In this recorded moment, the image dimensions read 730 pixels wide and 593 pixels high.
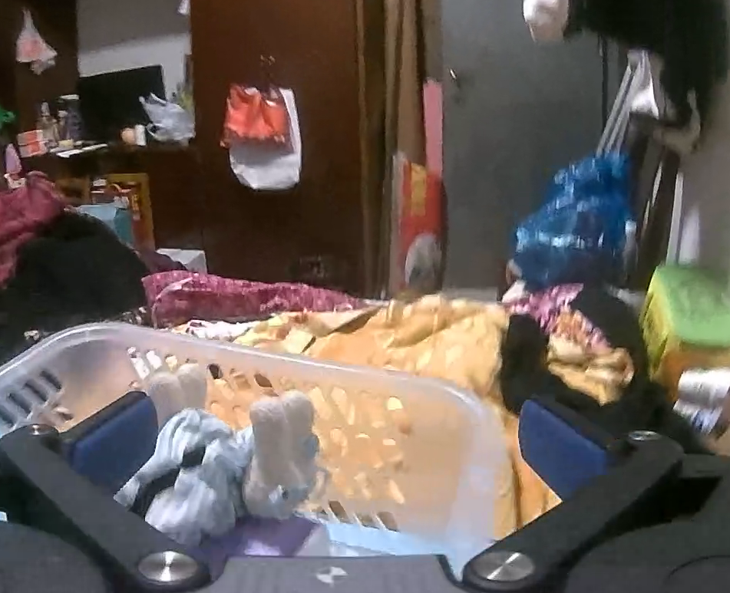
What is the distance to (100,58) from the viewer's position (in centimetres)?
292.0

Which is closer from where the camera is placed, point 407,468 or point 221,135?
point 407,468

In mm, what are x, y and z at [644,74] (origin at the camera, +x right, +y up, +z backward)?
(680, 522, -1191)

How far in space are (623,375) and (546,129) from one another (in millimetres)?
1751

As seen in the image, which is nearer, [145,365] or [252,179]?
[145,365]

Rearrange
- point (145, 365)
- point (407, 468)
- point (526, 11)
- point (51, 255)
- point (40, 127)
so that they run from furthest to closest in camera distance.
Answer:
1. point (40, 127)
2. point (51, 255)
3. point (526, 11)
4. point (145, 365)
5. point (407, 468)

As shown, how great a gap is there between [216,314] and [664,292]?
0.994 m

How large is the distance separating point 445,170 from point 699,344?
71.79 inches

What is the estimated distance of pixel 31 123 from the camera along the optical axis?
108.68 inches

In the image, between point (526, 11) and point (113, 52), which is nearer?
point (526, 11)

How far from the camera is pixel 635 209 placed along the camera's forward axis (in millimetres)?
1510

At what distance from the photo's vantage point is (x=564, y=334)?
44.87 inches

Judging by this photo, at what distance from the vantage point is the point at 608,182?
1.551 metres

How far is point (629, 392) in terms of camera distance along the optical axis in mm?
959

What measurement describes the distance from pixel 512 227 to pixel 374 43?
3.466 feet

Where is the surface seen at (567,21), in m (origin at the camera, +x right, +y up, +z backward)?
(0.416, 0.546, -1.012)

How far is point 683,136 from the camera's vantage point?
116.3cm

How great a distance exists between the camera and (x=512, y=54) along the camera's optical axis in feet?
7.750

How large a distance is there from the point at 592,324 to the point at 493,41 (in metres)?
1.732

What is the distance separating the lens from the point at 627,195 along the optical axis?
154.1 centimetres

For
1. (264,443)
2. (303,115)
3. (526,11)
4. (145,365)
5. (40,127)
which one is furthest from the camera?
(40,127)

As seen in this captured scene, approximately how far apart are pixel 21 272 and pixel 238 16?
5.337 feet

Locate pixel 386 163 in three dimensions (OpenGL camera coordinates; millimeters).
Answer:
(100, 610, -2583)
